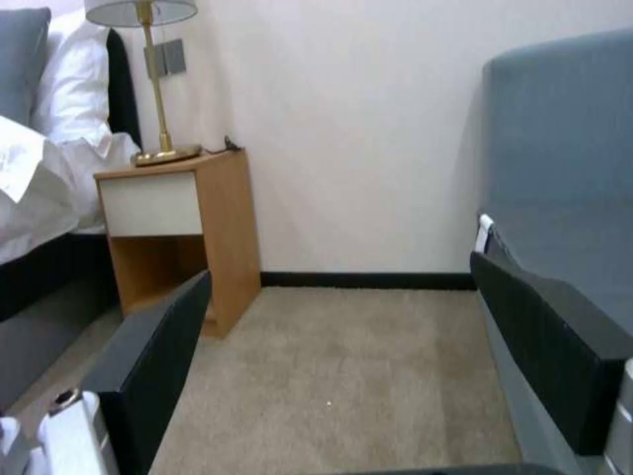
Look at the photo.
[request] From the camera's point of view, is the spot at <262, 226> more than 60 cm away? True or false?
[reply] True
[request] From the camera's point of view, is the spot at <356, 45> more than 50 cm away? True or false?
[reply] True
[request] From the camera's point of view, is the spot at <504, 303> more than 18 cm away? True or false?
[reply] False
[request] From the camera's point of view, is the spot at <535, 105> more than 40 cm away? True or false?
[reply] True
